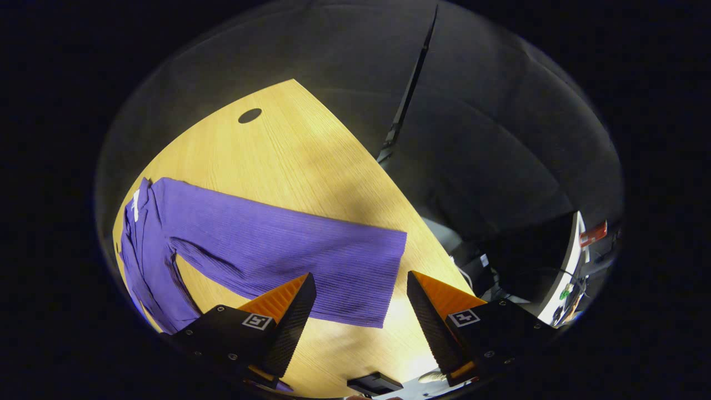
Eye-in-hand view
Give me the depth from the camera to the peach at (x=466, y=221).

peach not visible

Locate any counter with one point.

(x=289, y=150)

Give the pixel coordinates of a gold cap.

not in the image

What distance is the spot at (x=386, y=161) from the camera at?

36.7 in

